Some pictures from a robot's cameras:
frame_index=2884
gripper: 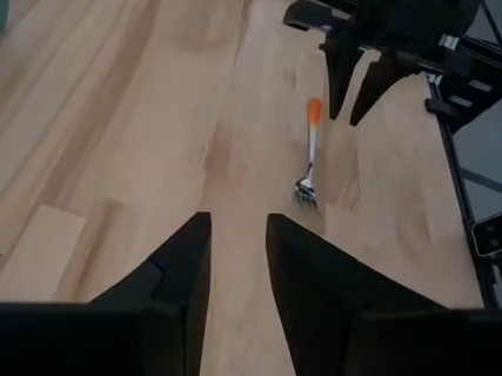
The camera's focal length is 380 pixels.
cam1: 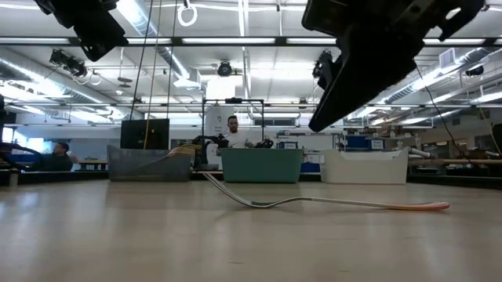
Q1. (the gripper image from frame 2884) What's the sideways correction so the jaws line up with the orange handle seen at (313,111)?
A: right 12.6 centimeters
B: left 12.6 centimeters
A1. A

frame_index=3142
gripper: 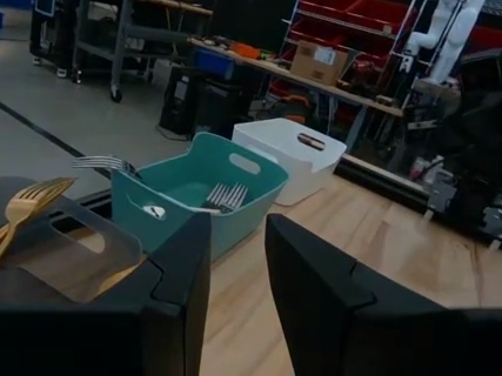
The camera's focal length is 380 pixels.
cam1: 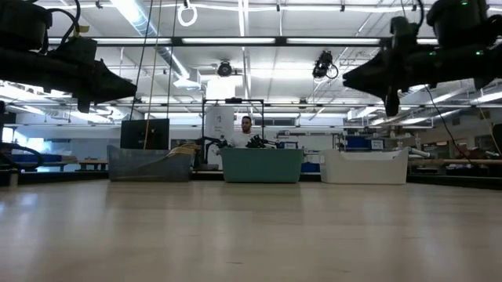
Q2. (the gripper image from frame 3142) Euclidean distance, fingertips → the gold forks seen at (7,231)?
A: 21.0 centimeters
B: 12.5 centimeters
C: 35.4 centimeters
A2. A

